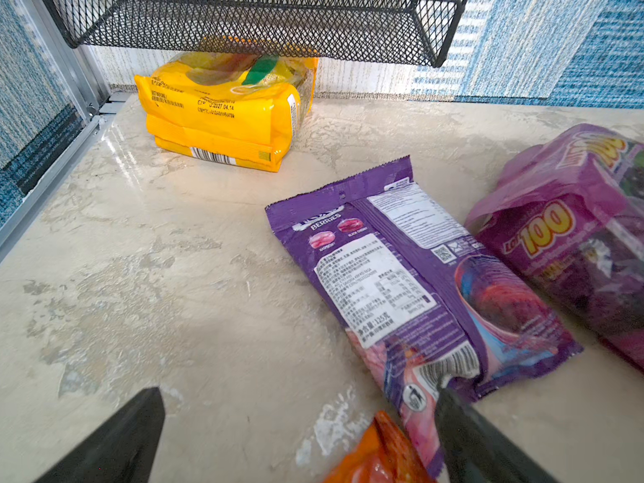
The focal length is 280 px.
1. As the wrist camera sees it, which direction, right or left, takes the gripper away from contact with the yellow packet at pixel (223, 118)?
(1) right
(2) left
(1) right
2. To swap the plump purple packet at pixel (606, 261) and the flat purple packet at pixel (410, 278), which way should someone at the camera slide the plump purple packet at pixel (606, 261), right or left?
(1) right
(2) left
(2) left
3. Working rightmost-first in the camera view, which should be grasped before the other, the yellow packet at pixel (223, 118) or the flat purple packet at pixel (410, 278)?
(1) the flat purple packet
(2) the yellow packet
(1) the flat purple packet
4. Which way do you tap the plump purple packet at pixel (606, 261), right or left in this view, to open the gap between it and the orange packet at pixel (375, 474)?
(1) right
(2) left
(1) right
